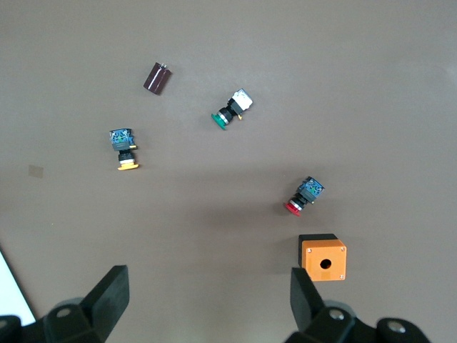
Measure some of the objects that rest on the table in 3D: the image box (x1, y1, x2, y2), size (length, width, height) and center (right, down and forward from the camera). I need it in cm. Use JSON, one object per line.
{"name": "dark brown cylindrical capacitor", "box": [144, 62, 171, 95], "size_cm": [5.3, 3.1, 2.7], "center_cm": [-13.1, -17.3, 51.8]}

